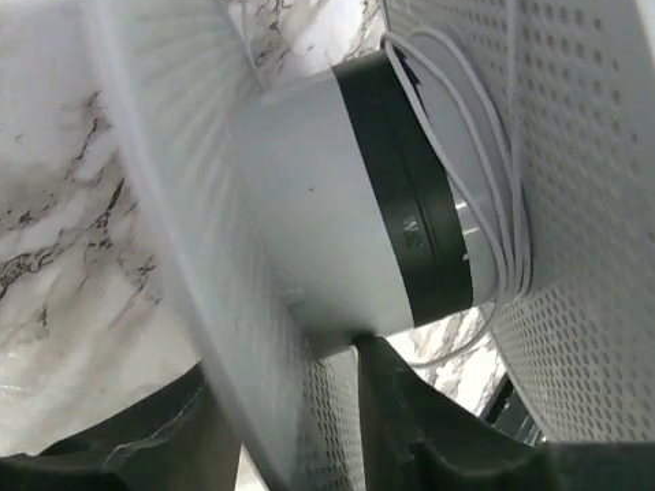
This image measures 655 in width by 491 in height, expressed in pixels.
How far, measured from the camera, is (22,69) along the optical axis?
0.605 feet

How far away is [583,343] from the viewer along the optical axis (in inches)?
4.87

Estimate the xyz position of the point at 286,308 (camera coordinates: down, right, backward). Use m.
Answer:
(0.016, -0.010, -0.133)

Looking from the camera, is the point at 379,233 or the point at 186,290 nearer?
the point at 186,290

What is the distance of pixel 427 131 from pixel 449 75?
18 millimetres

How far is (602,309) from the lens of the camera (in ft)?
0.370

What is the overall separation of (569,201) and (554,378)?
0.055 metres

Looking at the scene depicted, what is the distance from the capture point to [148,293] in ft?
0.725

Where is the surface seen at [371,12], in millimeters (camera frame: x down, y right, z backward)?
(-121, 23, -286)

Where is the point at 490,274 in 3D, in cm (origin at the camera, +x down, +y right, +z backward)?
(0.8, 4.3, -14.1)

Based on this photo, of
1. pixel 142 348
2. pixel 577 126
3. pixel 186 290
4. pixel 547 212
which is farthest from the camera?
pixel 142 348

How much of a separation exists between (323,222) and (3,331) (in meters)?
0.131

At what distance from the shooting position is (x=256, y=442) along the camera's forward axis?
0.268ft

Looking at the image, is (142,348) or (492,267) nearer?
(492,267)

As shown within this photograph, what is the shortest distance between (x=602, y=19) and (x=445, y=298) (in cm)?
7.6

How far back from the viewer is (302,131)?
0.134 meters

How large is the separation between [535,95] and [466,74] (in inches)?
1.01

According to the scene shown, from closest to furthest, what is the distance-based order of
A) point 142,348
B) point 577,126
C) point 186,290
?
point 186,290
point 577,126
point 142,348

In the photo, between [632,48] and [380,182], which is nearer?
[632,48]

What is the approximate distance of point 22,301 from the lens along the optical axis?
0.623ft

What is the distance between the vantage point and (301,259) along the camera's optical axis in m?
0.132

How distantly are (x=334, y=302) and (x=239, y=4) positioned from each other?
15.8cm

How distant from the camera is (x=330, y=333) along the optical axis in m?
0.143
